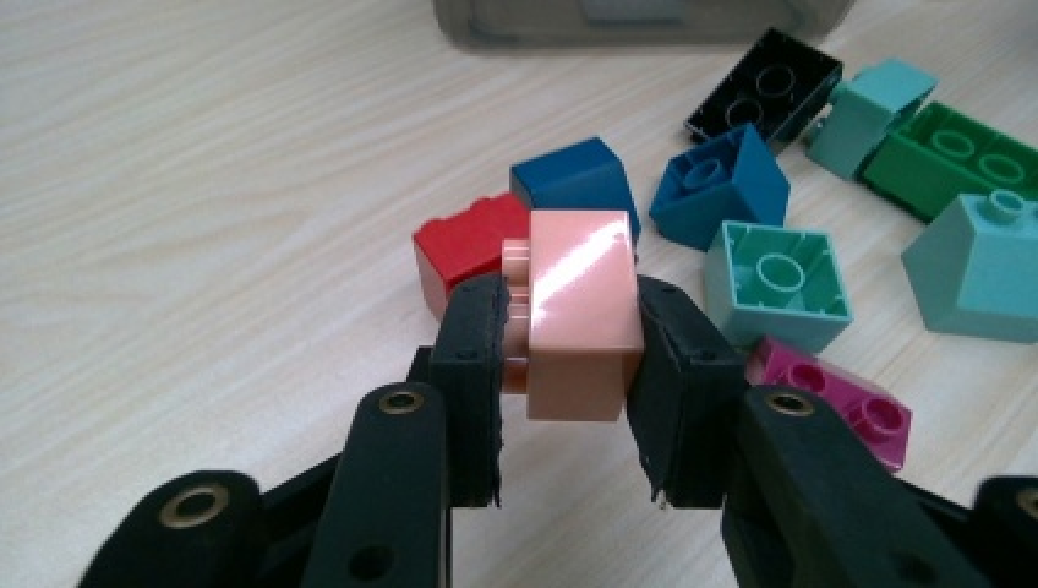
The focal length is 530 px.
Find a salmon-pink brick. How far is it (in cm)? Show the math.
Pixel: (583, 305)
Endpoints: (572, 211), (572, 420)
Apparent size = 420 - 211 = 209 px
Physical size ≈ 4.0 cm
Distance = focal length × physical size / apparent size = 530 × 4.0 / 209 = 10.1 cm
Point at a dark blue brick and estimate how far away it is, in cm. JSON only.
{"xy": [576, 180], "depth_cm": 15.7}
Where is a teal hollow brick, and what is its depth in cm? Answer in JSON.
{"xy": [777, 282], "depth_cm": 15.7}
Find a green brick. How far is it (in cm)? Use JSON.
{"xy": [968, 155], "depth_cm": 18.1}
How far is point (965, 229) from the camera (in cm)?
15.5
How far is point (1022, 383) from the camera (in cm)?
15.5
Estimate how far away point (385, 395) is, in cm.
7.1
